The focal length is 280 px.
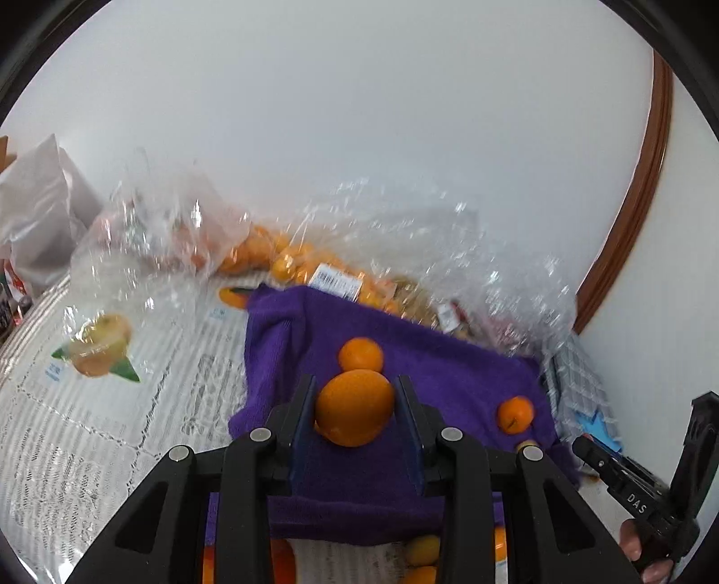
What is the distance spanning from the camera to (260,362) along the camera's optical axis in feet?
0.62

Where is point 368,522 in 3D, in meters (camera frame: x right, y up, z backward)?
(0.008, -0.117, -0.120)

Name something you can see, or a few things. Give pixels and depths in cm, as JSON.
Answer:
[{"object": "small orange", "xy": [361, 354], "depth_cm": 23.5}, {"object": "purple cloth", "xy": [432, 360], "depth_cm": 31.1}]

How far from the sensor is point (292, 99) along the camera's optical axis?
0.934 ft

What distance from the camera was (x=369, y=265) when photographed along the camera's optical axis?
357 mm

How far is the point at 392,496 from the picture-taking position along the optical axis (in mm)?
163

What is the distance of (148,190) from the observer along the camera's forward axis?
20.6cm

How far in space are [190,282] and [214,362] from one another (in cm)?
8.8

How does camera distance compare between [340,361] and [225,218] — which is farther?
[225,218]

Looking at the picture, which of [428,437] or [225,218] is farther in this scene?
[225,218]

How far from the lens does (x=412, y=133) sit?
1.095 feet

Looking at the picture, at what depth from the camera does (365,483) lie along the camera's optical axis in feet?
0.54

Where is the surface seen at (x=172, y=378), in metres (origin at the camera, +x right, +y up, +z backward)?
(-0.136, -0.050, -0.169)

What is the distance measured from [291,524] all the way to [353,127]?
423mm

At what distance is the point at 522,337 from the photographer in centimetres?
37.7

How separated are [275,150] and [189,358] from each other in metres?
0.29

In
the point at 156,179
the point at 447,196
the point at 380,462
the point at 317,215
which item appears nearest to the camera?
the point at 380,462

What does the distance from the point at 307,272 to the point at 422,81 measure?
0.32 m
